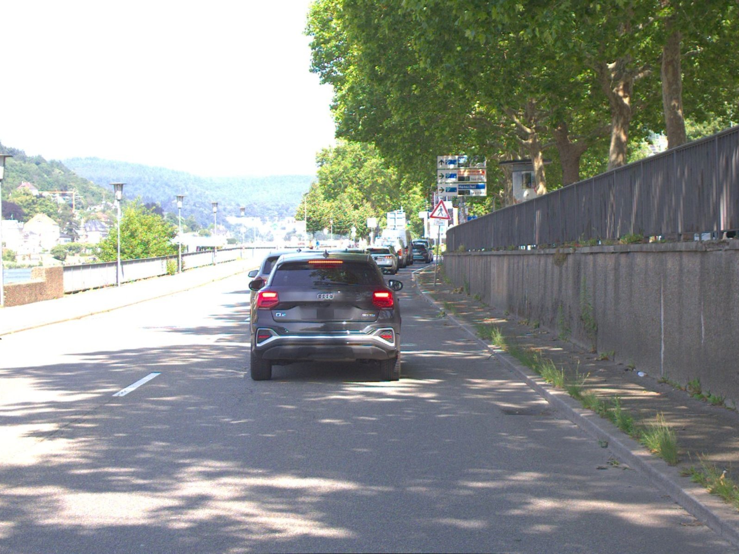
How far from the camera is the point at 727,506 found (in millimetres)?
8785

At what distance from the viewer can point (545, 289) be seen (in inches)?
1180

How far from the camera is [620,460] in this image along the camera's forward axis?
11.7 meters

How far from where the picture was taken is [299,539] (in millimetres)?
8446

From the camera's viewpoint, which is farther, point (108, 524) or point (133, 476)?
point (133, 476)

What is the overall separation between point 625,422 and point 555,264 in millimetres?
15482

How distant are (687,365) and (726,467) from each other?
5574mm

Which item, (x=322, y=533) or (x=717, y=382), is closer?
(x=322, y=533)

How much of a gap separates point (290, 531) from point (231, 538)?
39cm

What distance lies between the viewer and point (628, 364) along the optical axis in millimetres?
19349

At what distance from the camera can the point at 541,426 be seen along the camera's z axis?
46.2ft

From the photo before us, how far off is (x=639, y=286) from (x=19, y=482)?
10.2 meters

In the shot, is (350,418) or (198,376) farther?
(198,376)

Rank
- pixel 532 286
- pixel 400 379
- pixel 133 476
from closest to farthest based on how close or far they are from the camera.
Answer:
pixel 133 476
pixel 400 379
pixel 532 286

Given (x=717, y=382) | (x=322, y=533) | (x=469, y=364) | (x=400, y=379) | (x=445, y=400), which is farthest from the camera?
(x=469, y=364)

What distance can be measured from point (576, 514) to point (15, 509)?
3.32 meters

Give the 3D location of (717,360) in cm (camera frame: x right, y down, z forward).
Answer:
(319, 76, 1447)

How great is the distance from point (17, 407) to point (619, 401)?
601cm

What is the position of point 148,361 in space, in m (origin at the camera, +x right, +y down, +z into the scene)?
(-3.08, 1.17, 22.10)

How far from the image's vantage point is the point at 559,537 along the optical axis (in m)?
8.55

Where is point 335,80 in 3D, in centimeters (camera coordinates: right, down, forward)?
(-142, -815, 6598)

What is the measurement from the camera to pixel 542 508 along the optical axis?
958cm

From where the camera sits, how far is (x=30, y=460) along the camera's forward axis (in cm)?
1165
